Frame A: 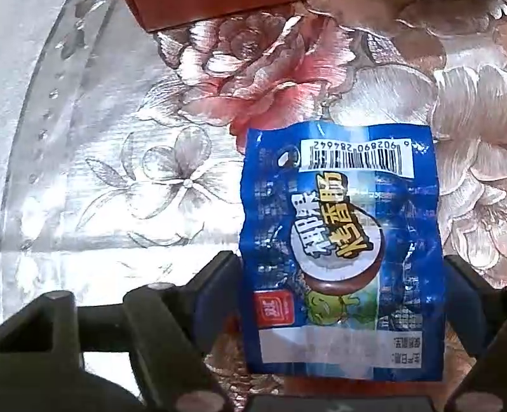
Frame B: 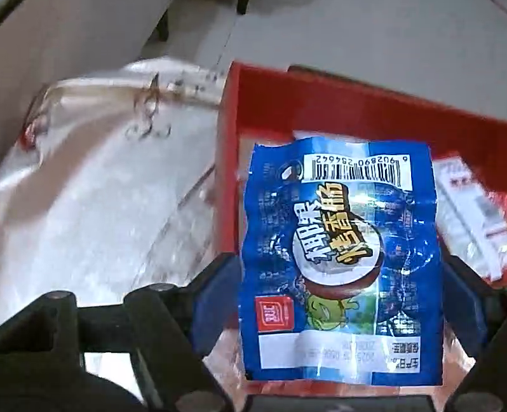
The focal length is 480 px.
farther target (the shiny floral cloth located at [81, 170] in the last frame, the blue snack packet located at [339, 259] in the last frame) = shiny floral cloth
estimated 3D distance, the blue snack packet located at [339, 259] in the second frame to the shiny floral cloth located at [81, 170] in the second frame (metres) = 0.254
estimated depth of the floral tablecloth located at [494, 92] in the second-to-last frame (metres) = 0.173
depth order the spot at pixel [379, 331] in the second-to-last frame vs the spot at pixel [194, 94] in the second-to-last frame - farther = spot at pixel [194, 94] in the second-to-last frame
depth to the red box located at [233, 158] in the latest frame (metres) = 0.295
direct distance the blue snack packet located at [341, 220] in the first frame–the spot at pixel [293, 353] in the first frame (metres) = 0.045
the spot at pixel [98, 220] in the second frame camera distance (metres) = 0.326
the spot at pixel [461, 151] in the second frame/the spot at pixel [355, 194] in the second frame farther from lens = spot at pixel [461, 151] in the second frame
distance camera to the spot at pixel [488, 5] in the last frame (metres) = 1.359
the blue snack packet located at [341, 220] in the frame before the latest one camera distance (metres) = 0.148
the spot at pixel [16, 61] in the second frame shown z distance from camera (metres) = 0.308
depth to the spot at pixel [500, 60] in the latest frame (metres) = 1.144
